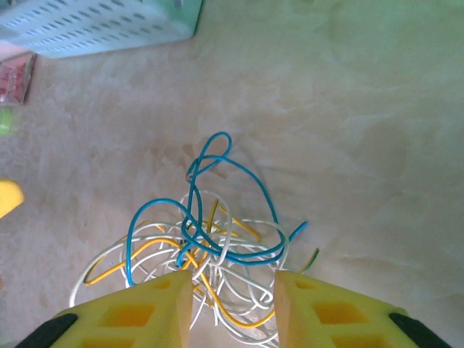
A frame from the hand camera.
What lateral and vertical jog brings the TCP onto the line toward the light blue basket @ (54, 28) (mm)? left: 152, then up: 82
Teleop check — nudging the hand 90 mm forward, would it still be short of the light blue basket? yes
